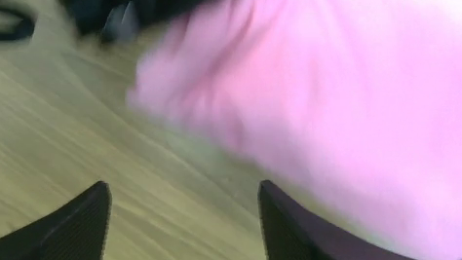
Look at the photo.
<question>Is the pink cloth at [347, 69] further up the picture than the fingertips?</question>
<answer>Yes.</answer>
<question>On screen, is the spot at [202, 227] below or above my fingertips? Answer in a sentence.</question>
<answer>The spot at [202, 227] appears below the fingertips in the photo.</answer>
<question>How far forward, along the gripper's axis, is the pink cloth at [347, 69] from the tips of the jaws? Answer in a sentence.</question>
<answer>Ignoring sideways offset, the pink cloth at [347, 69] is ahead of the fingertips along the approach axis by 4.2 centimeters.</answer>
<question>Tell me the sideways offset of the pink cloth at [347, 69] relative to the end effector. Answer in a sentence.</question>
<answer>Measured sideways from the fingers, the position of the pink cloth at [347, 69] is 6.7 centimeters right.</answer>
